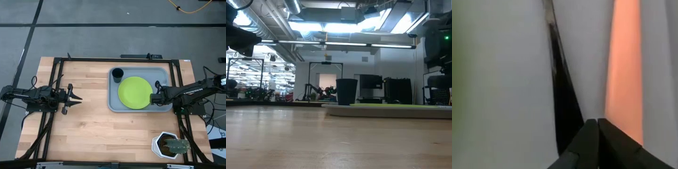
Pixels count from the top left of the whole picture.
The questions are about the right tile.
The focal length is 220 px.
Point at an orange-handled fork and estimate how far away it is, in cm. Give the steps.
Pixel: (624, 69)
Edge pixels: (608, 56), (641, 56)
Apparent size = 641 - 608 = 33 px
Physical size ≈ 1.6 cm
Distance = focal length · physical size / apparent size = 220 · 1.6 / 33 = 10.7 cm
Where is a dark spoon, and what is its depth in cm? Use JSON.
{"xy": [554, 62], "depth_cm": 11.4}
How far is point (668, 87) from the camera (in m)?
0.11
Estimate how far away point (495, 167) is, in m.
0.12
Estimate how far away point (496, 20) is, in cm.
11.4
